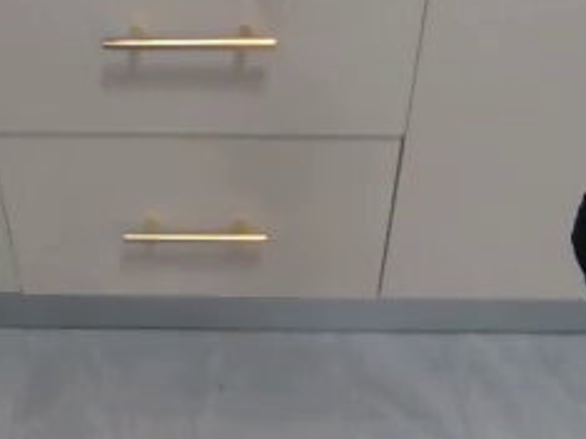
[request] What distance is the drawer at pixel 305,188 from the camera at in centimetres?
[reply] Maybe 79.7 centimeters.
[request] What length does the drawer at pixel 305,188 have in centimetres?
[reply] Looks like 38.5 centimeters.
